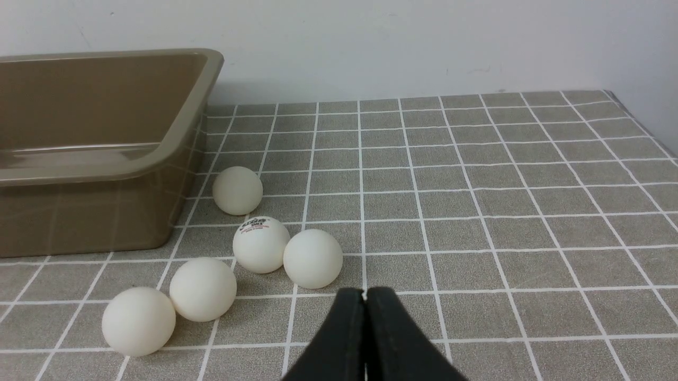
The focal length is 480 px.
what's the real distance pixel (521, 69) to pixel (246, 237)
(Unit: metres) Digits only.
0.399

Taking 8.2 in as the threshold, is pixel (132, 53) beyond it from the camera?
Yep.

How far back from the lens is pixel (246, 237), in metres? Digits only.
0.322

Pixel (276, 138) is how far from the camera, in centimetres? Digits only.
50.6

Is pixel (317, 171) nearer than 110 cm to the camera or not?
Yep.

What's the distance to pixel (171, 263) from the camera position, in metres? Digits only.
0.357

